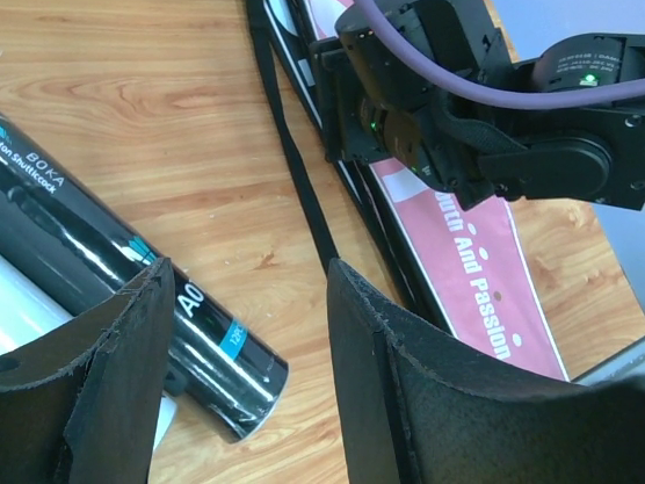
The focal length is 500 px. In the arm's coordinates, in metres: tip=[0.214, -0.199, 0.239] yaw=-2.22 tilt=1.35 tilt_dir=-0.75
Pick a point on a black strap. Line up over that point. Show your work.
Black strap: at (254, 1)
Where the gripper would land: (108, 365)
Offset right in the picture ≈ 0.094 m
Offset up in the picture ≈ 0.356 m
Picture right, in the arm's axes = (cos(yaw), sin(yaw)) = (cos(-2.22), sin(-2.22)) = (-0.605, -0.797)
Picture up, in the arm's axes = (-sin(yaw), cos(yaw)) = (0.797, -0.605)
Move = offset right * picture right + offset up * picture up = 0.094 * (-0.605, -0.797) + 0.356 * (0.797, -0.605) = (0.227, -0.290) m
Goal = tip + move = (0.214, -0.199) + (0.227, -0.290) = (0.441, -0.489) m
Length of the move = sqrt(0.227^2 + (-0.290)^2) = 0.368 m
Already lined up (within 0.02 m)? 0.368 >= 0.02, so no
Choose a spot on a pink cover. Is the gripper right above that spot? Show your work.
Pink cover: at (465, 246)
Where the gripper would land: (108, 365)
Offset right in the picture ≈ 0.284 m
Offset up in the picture ≈ 0.111 m
Picture right, in the arm's axes = (cos(yaw), sin(yaw)) = (cos(-2.22), sin(-2.22)) = (-0.605, -0.797)
Picture up, in the arm's axes = (-sin(yaw), cos(yaw)) = (0.797, -0.605)
Move = offset right * picture right + offset up * picture up = 0.284 * (-0.605, -0.797) + 0.111 * (0.797, -0.605) = (-0.083, -0.294) m
Goal = tip + move = (0.214, -0.199) + (-0.083, -0.294) = (0.131, -0.493) m
Length of the move = sqrt((-0.083)^2 + (-0.294)^2) = 0.305 m
Lined up (within 0.02 m)? 0.305 >= 0.02, so no
